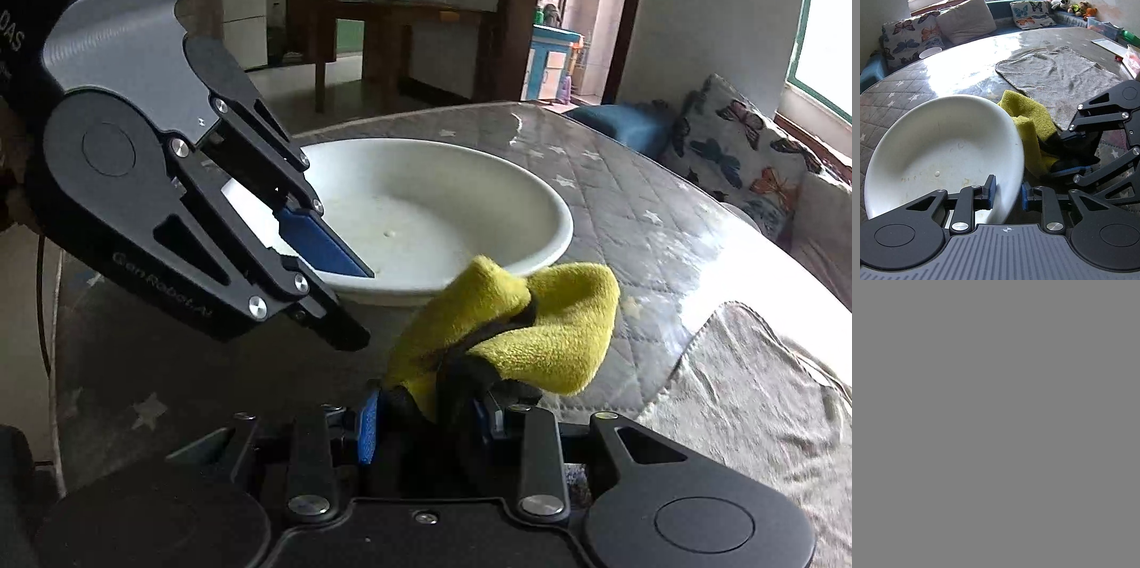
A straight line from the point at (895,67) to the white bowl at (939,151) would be 1.674 m long.
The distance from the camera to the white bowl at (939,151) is 0.213 m.
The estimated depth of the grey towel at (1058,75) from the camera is 0.345 m.
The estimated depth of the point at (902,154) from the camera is 0.202 m.
